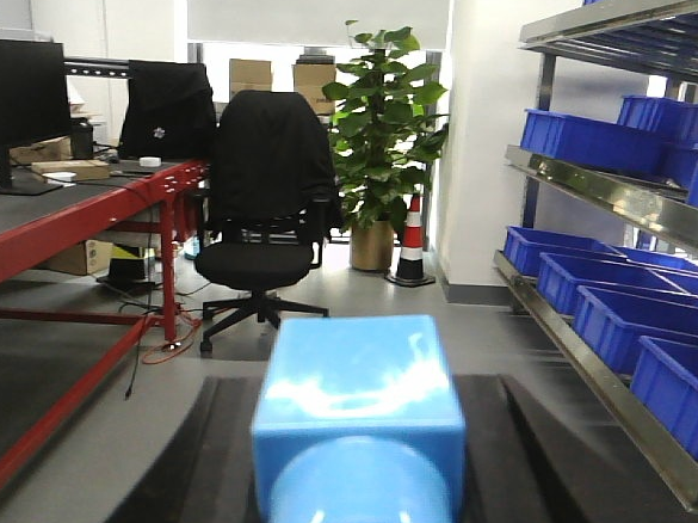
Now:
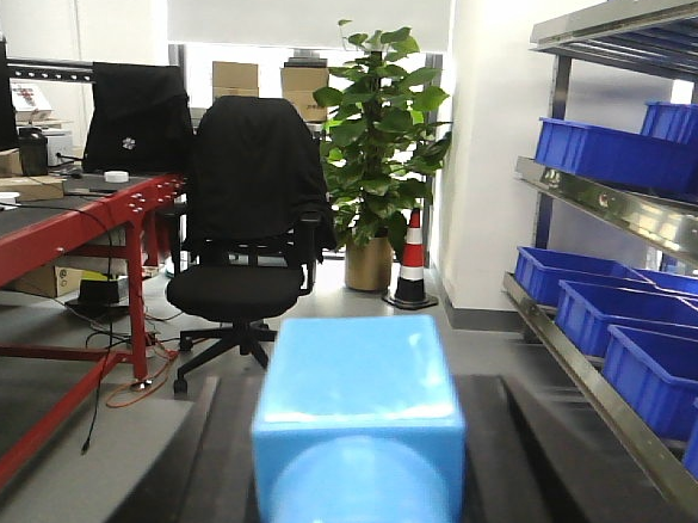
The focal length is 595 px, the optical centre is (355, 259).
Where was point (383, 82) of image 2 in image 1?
[386, 78]
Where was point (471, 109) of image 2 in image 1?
[467, 102]
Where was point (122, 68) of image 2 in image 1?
[154, 65]
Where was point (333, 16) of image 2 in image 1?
[340, 16]
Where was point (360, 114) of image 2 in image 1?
[365, 107]
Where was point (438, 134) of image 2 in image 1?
[437, 125]
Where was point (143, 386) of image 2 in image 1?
[173, 347]
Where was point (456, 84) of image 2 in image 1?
[453, 79]
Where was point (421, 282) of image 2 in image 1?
[420, 262]
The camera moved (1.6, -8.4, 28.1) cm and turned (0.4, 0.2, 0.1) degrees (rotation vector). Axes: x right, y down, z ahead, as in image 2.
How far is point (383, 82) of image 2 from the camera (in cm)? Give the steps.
Match in image 1: (386, 78)
Lens distortion: small
Without the rotation = (386, 78) rotated by (-0.4, -0.2, -0.1) degrees = (384, 83)
Parallax in x = 384 - 383 = 1 px, too small to triangulate
Depth by eye ≈ 310.7 cm
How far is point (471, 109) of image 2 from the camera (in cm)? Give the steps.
Match in image 1: (467, 102)
Lens distortion: small
Without the rotation = (467, 102) rotated by (-0.4, -0.2, -0.1) degrees = (464, 106)
Parallax in x = 464 - 471 = -7 px, too small to triangulate
Depth by eye ≈ 259.0 cm
